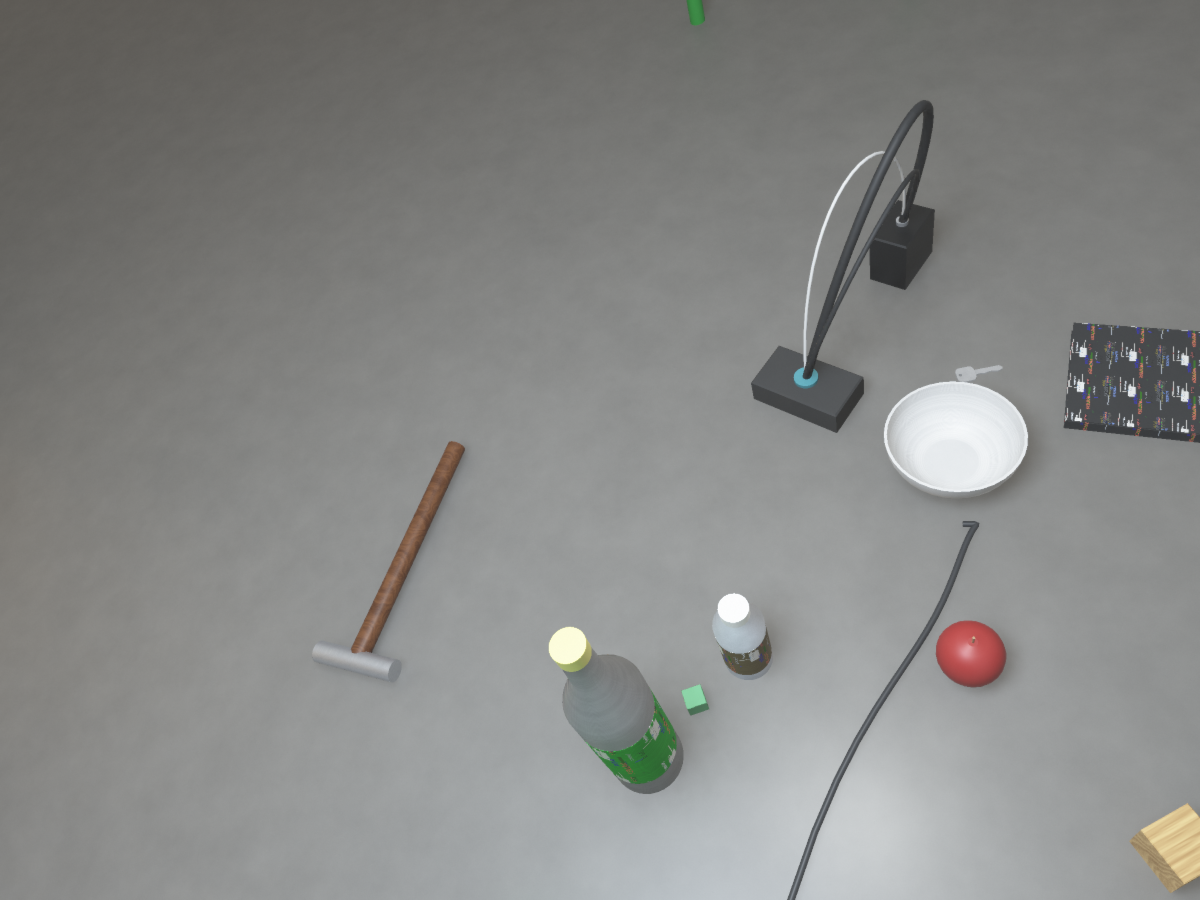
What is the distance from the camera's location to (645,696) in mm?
774

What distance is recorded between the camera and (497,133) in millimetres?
1633

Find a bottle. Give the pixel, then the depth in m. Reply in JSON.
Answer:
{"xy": [617, 714], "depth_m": 0.752}

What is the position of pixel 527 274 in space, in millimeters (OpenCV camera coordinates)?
(-113, -274, 1398)

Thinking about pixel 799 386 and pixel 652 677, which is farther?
pixel 799 386

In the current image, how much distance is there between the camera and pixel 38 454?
4.757 feet

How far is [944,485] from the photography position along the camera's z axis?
1.014 metres

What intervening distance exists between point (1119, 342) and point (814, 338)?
1.169 feet

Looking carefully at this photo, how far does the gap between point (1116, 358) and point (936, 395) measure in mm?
212

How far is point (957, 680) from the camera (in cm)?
86.7

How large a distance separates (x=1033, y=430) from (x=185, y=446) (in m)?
1.185

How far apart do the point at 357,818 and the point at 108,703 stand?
40.7cm

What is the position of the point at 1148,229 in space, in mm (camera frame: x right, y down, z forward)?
(703, -283, 1149)

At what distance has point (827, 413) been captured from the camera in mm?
1071

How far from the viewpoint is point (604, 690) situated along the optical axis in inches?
29.05

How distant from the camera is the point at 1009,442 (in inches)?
39.44

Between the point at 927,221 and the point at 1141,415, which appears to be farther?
the point at 927,221

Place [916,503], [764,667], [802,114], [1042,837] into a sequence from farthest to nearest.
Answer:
[802,114]
[916,503]
[764,667]
[1042,837]
